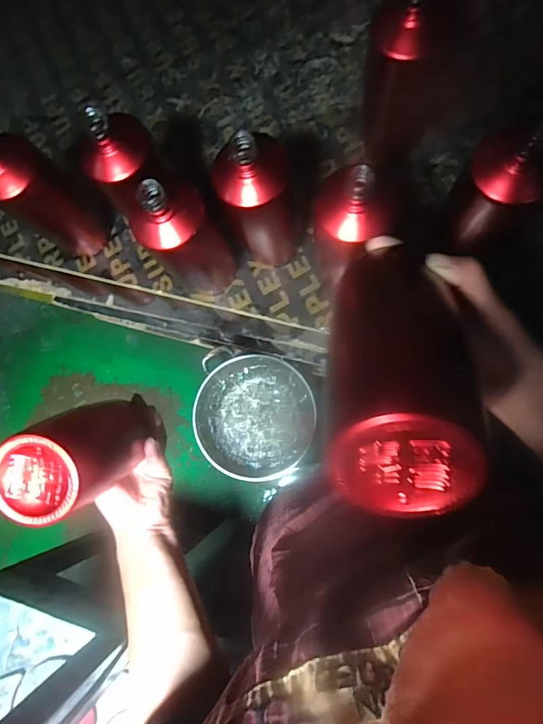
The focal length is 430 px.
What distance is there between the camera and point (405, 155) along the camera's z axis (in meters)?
0.591

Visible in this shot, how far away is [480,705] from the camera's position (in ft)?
0.479

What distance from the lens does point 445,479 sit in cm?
20.1

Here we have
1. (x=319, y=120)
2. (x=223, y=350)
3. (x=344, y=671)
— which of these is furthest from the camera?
(x=223, y=350)

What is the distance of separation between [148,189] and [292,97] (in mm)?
342

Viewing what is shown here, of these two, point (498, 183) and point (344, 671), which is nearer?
point (344, 671)

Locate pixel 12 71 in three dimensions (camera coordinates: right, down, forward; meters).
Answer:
(-0.436, -0.487, 0.744)

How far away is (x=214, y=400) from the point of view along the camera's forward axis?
4.140 feet

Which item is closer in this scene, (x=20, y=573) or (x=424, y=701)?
(x=424, y=701)

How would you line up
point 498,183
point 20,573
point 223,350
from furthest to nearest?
point 223,350, point 20,573, point 498,183

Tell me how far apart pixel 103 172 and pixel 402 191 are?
14.70 inches

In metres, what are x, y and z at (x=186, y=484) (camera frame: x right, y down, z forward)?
(-0.279, 0.406, 1.384)

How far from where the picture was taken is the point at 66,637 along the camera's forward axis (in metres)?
0.644

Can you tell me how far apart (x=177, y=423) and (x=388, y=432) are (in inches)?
50.66

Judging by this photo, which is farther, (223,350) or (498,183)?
(223,350)

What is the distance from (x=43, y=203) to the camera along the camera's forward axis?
58.0 cm

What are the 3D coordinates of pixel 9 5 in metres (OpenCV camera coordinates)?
(-0.416, -0.565, 0.708)

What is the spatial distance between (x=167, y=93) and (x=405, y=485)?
68.2 cm

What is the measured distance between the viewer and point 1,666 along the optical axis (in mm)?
658

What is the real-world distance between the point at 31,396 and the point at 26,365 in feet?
0.381

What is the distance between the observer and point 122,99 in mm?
669

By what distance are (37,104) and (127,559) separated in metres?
0.695

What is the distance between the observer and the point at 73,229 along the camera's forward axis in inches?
24.09
